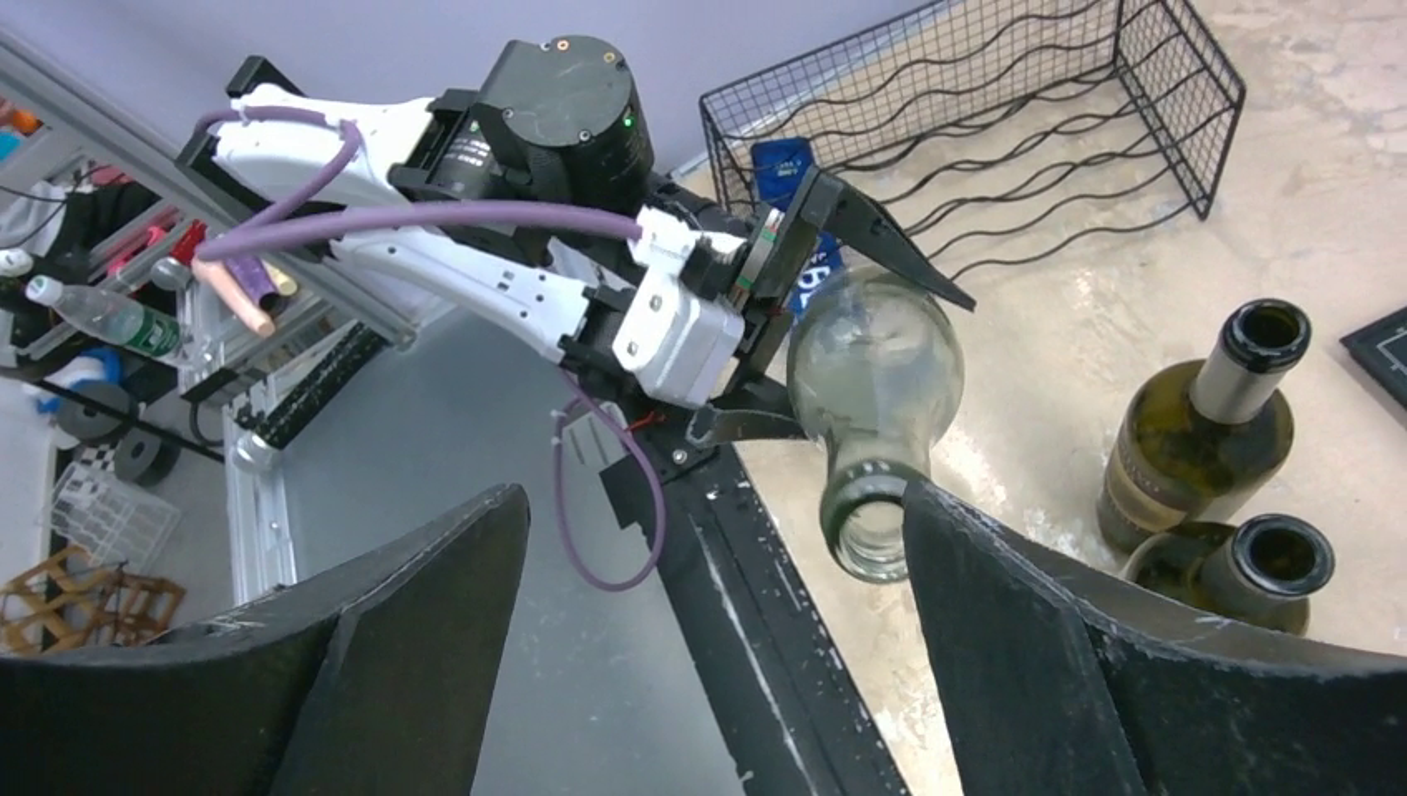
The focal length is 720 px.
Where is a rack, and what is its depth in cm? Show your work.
Position in the image: (1047, 108)
Edges: (714, 183), (1244, 83)
Span in the image = sqrt((1244 - 714)^2 + (183 - 83)^2) = 539 px
Real span ≈ 50.5 cm
Distance = focal length * real span / span in the image = 720 * 50.5 / 539 = 67.5 cm
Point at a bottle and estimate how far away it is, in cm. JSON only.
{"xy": [1203, 440], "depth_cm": 35.0}
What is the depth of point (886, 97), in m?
0.768
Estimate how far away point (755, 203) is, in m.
0.760
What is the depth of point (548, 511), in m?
0.711
